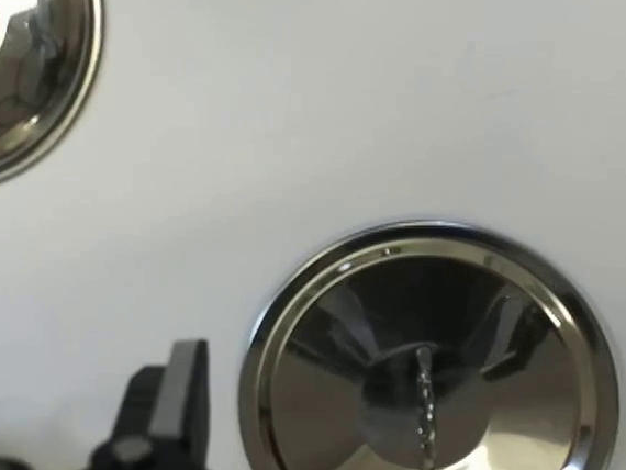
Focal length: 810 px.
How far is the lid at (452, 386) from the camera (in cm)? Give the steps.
Actual span ≈ 10.1 cm
Edge pixels: (241, 377), (616, 394)
Span in pixels = √((616 - 241)² + (394 - 377)²) = 375 px
Depth = focal length × actual span / span in pixels = 810 × 10.1 / 375 = 21.8 cm
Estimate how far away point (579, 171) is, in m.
0.211
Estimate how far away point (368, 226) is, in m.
0.219
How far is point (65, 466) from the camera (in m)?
0.234
